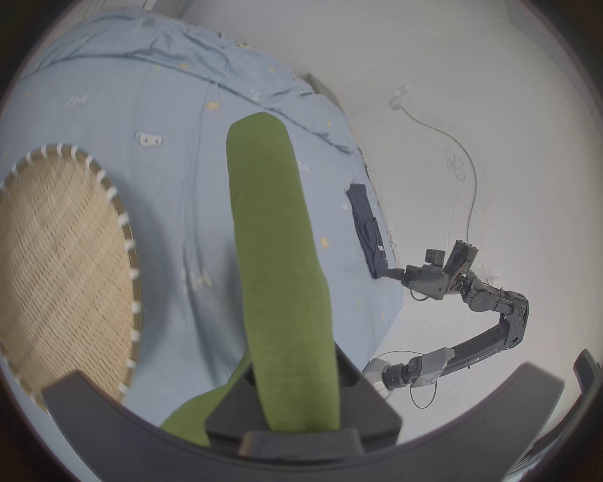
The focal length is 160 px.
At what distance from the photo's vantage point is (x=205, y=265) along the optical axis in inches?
8.61

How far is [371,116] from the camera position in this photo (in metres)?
1.017

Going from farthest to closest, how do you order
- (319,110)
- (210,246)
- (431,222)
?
(431,222) > (319,110) > (210,246)

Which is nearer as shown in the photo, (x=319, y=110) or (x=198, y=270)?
(x=198, y=270)

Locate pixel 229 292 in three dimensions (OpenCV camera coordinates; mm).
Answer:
(-111, 79, 234)

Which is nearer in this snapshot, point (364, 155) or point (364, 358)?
point (364, 358)

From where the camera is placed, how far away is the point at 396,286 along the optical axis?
834 mm

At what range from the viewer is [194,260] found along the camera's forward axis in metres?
0.209

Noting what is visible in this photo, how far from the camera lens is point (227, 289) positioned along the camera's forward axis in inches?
9.16

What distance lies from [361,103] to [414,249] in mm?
1261

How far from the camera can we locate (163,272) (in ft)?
0.568

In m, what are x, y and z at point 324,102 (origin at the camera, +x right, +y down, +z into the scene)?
(0.116, -0.708, 0.670)

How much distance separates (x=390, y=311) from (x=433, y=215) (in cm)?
61.7

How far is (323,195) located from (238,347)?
47.1 centimetres

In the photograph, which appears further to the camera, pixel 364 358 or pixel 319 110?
pixel 319 110

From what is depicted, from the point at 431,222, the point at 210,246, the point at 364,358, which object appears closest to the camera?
the point at 210,246

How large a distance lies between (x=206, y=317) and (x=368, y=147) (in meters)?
1.340

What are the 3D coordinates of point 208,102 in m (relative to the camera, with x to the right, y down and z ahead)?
(-0.224, -0.336, 0.285)

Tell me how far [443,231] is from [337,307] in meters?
0.842

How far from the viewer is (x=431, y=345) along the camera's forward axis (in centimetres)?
72.1

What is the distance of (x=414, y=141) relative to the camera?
0.830m

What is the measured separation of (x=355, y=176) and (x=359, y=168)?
0.163 m

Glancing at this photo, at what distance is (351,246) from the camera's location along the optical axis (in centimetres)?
56.0
